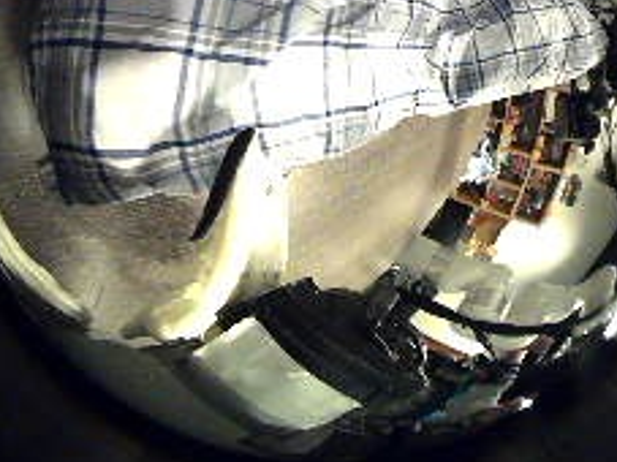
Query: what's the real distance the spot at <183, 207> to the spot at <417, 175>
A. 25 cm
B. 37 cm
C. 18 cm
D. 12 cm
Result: A
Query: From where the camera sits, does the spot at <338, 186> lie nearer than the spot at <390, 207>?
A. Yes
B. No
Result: A
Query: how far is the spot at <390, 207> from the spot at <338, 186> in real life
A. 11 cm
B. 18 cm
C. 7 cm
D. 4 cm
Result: A
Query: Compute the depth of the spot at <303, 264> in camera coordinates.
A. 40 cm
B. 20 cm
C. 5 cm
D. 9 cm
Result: B
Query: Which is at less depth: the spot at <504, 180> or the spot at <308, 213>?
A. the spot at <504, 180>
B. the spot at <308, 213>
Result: B
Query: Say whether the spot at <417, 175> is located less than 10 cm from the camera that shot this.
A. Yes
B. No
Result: B
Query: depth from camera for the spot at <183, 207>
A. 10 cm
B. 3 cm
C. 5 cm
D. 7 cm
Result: A
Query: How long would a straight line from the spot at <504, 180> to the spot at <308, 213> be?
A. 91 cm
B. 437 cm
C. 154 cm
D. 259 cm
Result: D
